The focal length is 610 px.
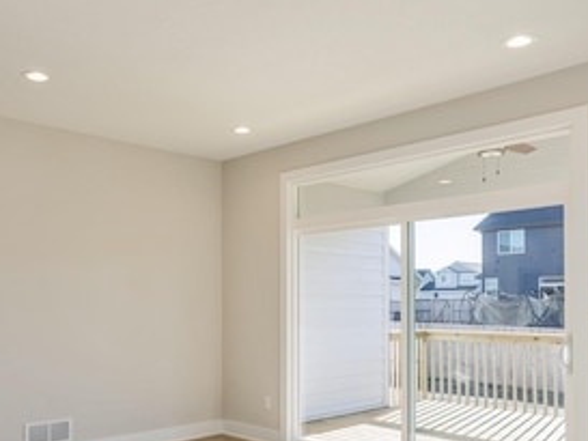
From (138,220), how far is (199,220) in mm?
701

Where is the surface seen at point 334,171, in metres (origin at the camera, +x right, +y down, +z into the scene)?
(0.32, -0.39, 5.30)

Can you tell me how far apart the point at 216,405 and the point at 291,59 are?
3627mm

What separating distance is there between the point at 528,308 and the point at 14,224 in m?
3.84

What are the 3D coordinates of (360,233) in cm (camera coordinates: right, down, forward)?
(54, 13, 521)

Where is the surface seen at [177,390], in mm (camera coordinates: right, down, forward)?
(-1121, 1637, 5623)

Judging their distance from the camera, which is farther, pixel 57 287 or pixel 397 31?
pixel 57 287

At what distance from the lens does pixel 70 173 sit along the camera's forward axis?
201 inches

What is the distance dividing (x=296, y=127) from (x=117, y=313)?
2225mm

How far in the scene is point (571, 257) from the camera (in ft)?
12.8

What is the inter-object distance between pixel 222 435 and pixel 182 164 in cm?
270

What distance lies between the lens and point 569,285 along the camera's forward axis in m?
3.90

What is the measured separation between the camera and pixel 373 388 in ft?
16.5

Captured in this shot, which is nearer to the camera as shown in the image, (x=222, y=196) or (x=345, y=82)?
(x=345, y=82)

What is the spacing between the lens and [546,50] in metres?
3.79

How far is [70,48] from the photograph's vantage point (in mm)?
3508

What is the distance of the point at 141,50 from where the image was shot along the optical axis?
357cm

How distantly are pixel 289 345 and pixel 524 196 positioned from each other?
2.36 metres

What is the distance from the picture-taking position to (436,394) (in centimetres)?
459

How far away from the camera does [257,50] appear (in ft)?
11.9

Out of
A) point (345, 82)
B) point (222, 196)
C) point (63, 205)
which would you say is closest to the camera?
point (345, 82)

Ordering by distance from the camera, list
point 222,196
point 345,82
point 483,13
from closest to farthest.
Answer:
point 483,13
point 345,82
point 222,196

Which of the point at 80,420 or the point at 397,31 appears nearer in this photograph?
the point at 397,31
